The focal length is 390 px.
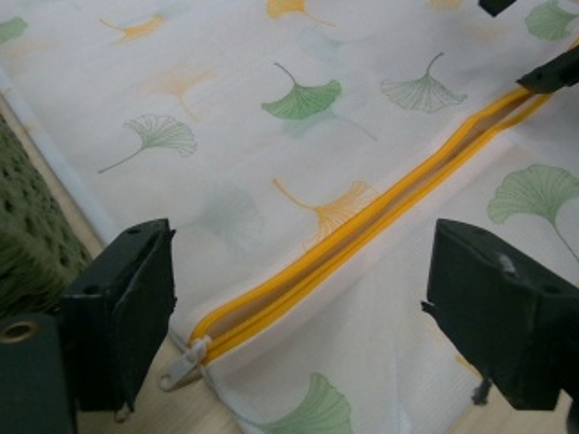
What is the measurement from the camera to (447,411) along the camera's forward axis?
157mm

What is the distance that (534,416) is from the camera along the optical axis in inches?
6.11

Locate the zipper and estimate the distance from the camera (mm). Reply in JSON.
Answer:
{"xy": [359, 232], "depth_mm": 202}

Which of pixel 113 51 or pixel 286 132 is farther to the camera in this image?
pixel 113 51

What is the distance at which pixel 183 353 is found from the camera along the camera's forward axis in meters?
0.164

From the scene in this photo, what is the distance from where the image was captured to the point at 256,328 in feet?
0.552

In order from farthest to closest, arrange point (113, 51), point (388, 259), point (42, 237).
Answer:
point (113, 51) > point (388, 259) > point (42, 237)

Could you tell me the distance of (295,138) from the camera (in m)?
0.239

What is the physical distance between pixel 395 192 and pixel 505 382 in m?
0.151

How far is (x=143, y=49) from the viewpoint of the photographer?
28.8cm

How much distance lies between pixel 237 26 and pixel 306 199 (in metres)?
0.178

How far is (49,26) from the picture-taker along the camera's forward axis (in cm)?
30.3

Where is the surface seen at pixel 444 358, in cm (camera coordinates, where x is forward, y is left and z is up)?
(16.8, -6.5, -6.0)

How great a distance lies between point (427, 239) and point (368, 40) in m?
0.175

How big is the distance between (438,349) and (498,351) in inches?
4.03

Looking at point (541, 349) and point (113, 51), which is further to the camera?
point (113, 51)

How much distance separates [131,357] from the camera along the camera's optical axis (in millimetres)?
71

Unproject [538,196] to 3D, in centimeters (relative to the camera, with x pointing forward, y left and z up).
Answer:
(21.7, -13.4, 1.1)
